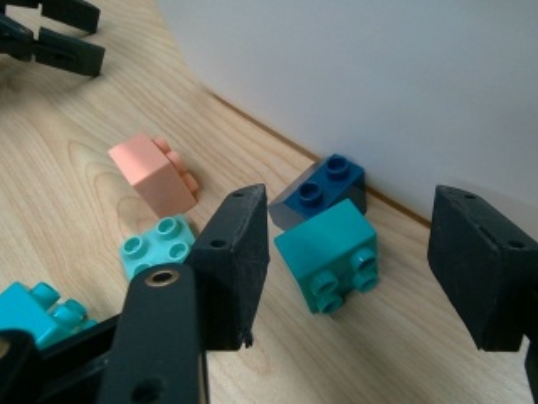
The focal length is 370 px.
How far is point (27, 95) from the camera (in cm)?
27.8
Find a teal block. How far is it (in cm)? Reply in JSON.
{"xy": [327, 248], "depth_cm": 12.4}
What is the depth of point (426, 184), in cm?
13.1
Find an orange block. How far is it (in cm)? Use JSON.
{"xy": [148, 164], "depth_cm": 16.3}
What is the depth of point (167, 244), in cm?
16.0
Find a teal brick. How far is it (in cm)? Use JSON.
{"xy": [26, 308], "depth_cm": 12.6}
